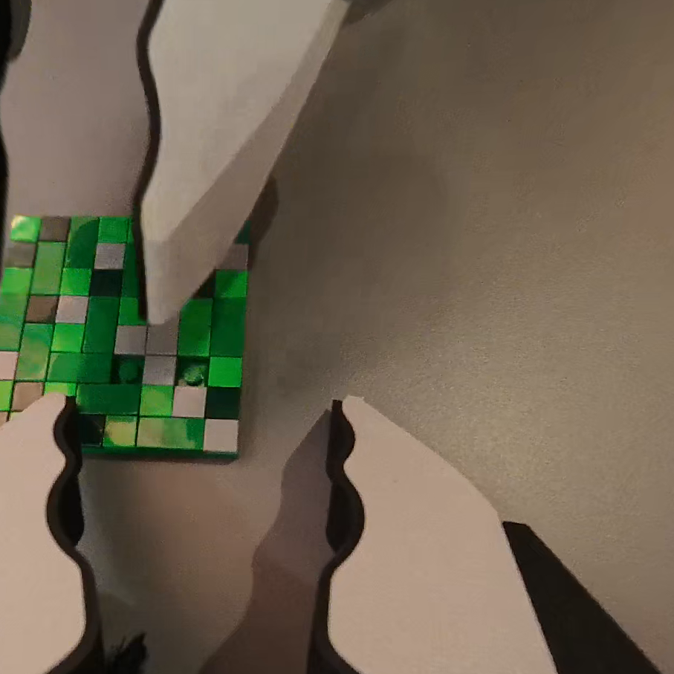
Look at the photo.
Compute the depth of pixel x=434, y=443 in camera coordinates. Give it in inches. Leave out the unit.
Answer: 5.9
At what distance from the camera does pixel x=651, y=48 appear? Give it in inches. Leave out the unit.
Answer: 8.4
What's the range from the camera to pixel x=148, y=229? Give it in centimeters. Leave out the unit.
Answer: 9.5
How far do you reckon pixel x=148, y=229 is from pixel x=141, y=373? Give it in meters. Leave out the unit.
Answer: 0.056
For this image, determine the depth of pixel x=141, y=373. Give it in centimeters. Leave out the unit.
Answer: 14.1
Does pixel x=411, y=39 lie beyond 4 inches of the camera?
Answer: Yes
